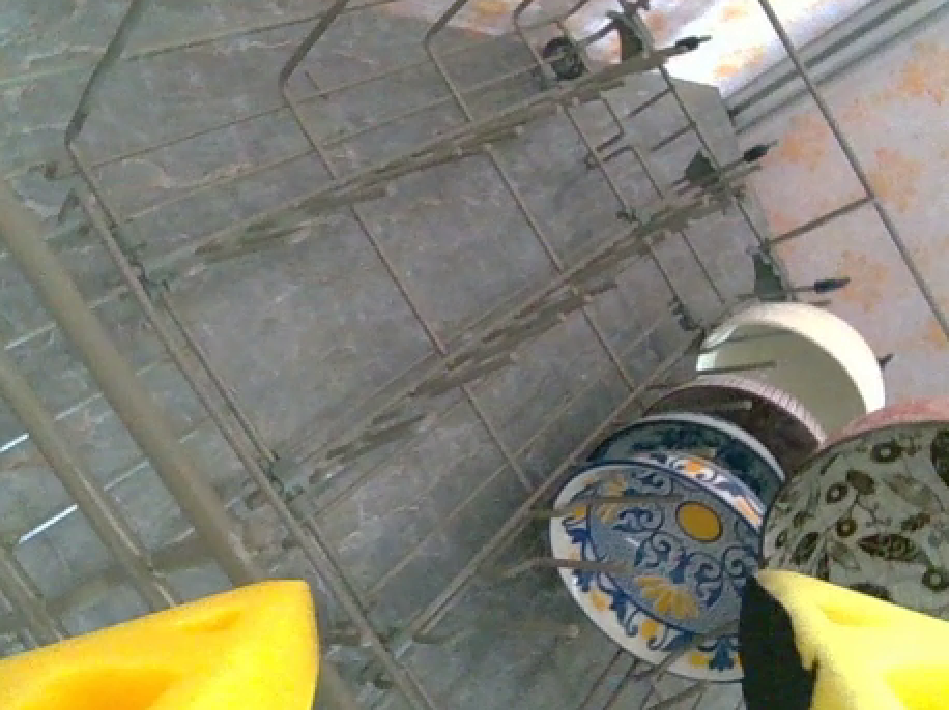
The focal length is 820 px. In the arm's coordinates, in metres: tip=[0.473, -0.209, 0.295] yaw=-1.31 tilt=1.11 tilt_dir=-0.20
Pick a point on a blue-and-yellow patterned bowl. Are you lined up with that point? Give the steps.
Blue-and-yellow patterned bowl: at (662, 549)
Where the gripper would land if lowered straight down: (10, 696)
Offset right in the picture ≈ 0.270 m
Offset up in the picture ≈ 0.074 m
Picture right, in the arm's axes = (cos(yaw), sin(yaw)) = (cos(-1.31), sin(-1.31)) = (0.258, -0.966)
Picture up, in the arm's axes = (-sin(yaw), cos(yaw)) = (0.966, 0.258)
Move = offset right × picture right + offset up × picture up = 0.270 × (0.258, -0.966) + 0.074 × (0.966, 0.258) = (0.141, -0.242) m
New position = tip + move = (0.473, -0.209) + (0.141, -0.242) = (0.614, -0.451) m
Distance to move = √(0.141² + (-0.242)²) = 0.280 m
Lined up (within 0.02 m)? 0.280 ≥ 0.02, so no
